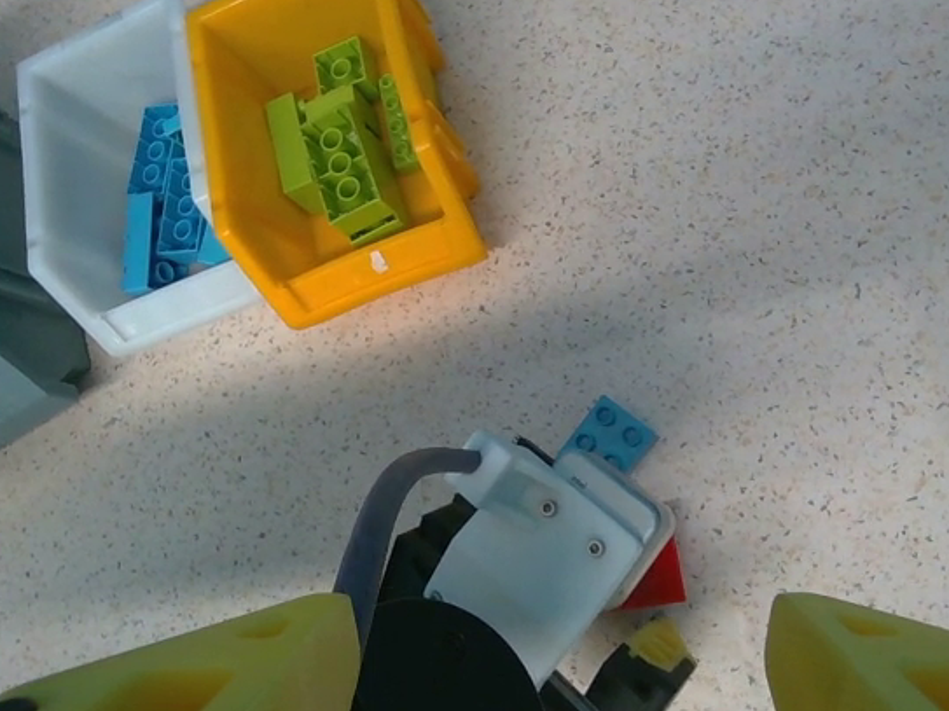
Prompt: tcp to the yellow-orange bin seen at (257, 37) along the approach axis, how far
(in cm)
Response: 36.5 centimetres.

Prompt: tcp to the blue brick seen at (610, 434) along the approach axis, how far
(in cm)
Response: 22.4 centimetres.

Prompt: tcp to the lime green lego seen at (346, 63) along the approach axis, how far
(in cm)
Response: 37.9 centimetres.

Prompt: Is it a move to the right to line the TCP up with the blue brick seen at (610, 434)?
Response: Yes.

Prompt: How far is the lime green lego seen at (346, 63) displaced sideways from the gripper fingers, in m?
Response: Left by 0.125 metres.

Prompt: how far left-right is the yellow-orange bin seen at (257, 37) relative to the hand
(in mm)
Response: Left by 170 millimetres.

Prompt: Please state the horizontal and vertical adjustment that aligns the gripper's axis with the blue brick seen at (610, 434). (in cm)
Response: Right by 2.8 centimetres and down by 10.6 centimetres.

